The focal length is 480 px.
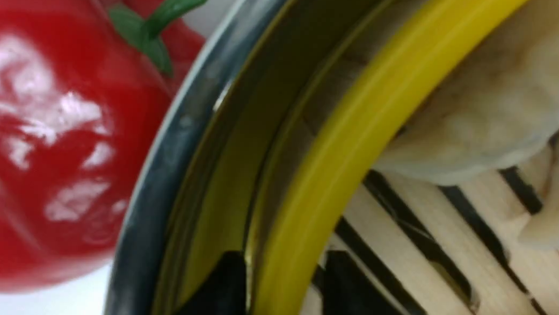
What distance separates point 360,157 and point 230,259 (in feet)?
0.13

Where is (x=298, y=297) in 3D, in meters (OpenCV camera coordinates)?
(0.003, 0.025, 0.088)

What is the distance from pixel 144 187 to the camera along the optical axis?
3.83 inches

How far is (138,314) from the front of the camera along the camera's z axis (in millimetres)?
97

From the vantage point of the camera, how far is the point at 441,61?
8.2 cm

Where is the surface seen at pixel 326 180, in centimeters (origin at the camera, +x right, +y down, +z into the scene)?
(0.8, 0.4, 8.5)

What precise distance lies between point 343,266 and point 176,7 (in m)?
0.07

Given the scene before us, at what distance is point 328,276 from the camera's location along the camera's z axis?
0.336 feet

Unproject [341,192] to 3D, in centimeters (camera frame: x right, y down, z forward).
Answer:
(1.1, 0.6, 8.5)

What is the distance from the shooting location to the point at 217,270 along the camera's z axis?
10.2cm

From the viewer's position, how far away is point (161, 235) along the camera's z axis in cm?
9.8

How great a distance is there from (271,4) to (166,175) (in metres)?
0.04

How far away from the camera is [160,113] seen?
99mm

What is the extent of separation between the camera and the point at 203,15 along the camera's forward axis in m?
0.14

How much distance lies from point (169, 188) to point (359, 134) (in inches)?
1.57

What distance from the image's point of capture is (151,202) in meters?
0.10
